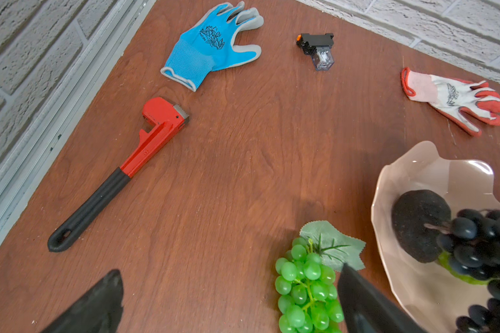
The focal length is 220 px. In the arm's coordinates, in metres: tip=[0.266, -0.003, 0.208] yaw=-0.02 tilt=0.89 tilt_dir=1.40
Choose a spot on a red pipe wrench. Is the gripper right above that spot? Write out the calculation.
Red pipe wrench: at (134, 163)
Going straight down, the gripper lands at: (204, 258)
Offset right in the picture ≈ -0.100 m
Offset up in the picture ≈ 0.109 m
Picture right, in the arm's axes = (cos(yaw), sin(yaw)) = (cos(-0.02), sin(-0.02)) = (1.000, -0.020)
Picture up, in the arm's axes = (-sin(yaw), cos(yaw)) = (0.020, 1.000)
Move = offset right · picture right + offset up · picture up = -0.100 · (1.000, -0.020) + 0.109 · (0.020, 1.000) = (-0.098, 0.111) m
New position = tip + move = (0.266, -0.003) + (-0.098, 0.111) = (0.168, 0.108) m
Distance to move = √((-0.098)² + 0.111²) = 0.148 m
Lined up (within 0.02 m)? 0.148 ≥ 0.02, so no
